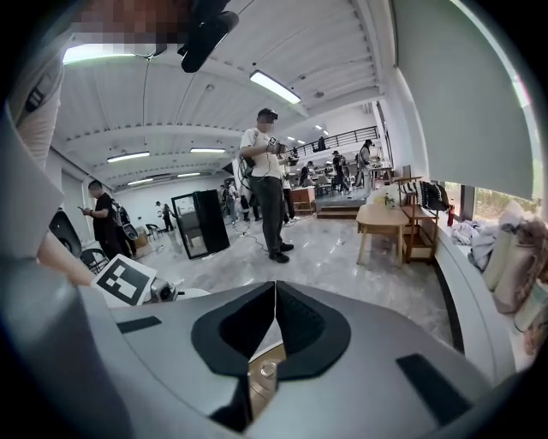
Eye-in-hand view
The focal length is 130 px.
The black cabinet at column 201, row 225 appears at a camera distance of 6.3 feet.
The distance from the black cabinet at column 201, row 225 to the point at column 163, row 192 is 14.7 feet.
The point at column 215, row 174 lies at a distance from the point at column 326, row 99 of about 15.7 feet.
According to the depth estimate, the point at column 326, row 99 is 8.1 feet from the camera.
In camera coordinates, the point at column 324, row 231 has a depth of 7.4 feet.
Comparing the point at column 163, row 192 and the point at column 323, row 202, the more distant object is the point at column 163, row 192.
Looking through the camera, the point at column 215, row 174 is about 16.6 feet away.
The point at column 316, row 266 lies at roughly 4.3 feet from the camera.
